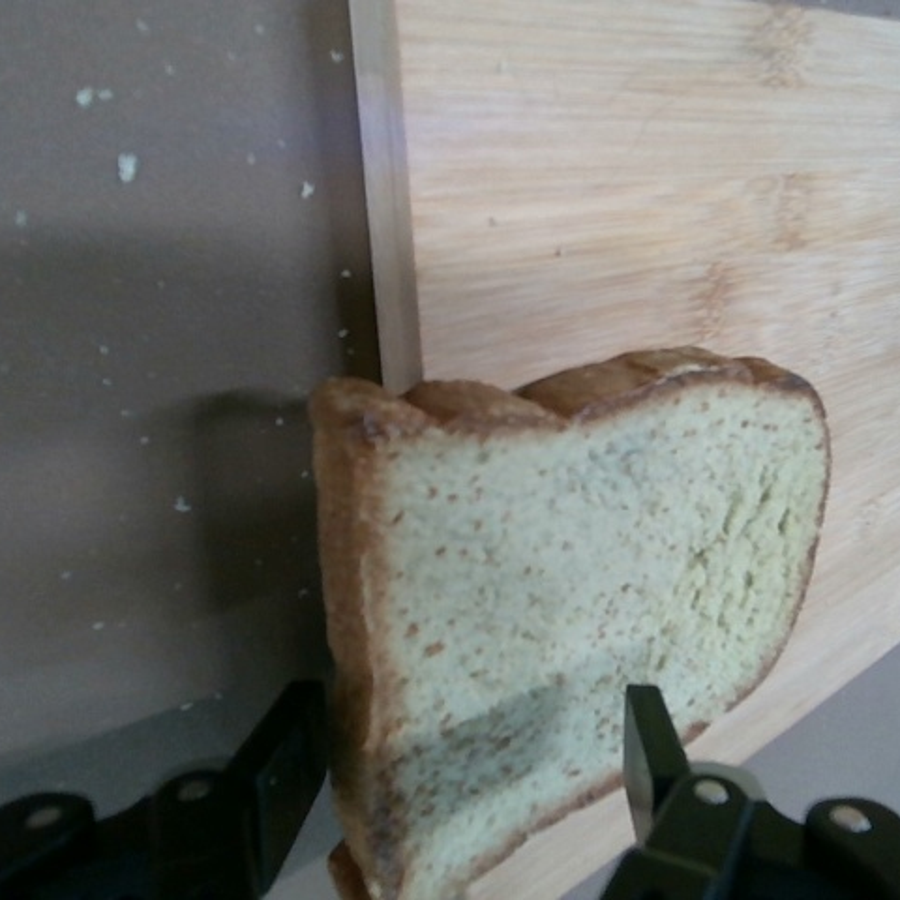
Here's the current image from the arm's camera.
**How far must I translate sideways so my jaws align with the slice at x=578, y=563?**
Right by 2.1 cm

**How far do you have to raise or lower the gripper, in its own frame, to point straight at the slice at x=578, y=563?**
Up by 4.0 cm

**What depth would a depth sensor at the camera report for the slice at x=578, y=563?**
Roughly 14.4 cm

